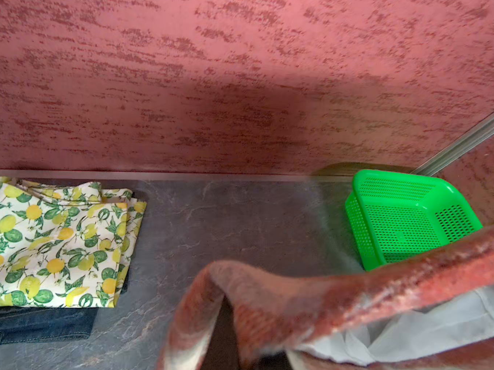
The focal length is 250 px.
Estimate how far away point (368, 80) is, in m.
0.468
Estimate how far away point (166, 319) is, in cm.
43.0
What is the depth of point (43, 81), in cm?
37.3
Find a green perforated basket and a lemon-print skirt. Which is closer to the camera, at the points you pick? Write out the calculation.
Green perforated basket: pixel (408, 213), depth: about 73.7 cm
Lemon-print skirt: pixel (44, 250), depth: about 38.1 cm
Compare the depths: 38.1 < 73.7
Answer: lemon-print skirt
